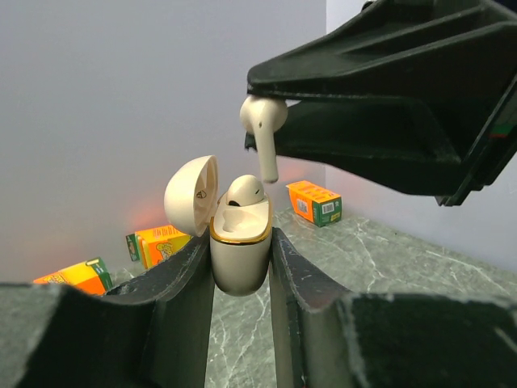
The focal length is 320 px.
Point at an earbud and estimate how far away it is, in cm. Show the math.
Location: (246, 189)
Opposite edges: (228, 190), (263, 190)
Size in the image = 263 - 228 = 35 px
Actual size ~ 1.5 cm
Depth = focal length * actual size / size in the image = 320 * 1.5 / 35 = 13.7 cm
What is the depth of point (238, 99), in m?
0.751
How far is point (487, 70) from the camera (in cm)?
9.3
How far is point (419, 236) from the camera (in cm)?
76.8
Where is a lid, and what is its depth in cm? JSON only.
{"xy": [191, 191], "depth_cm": 11.1}
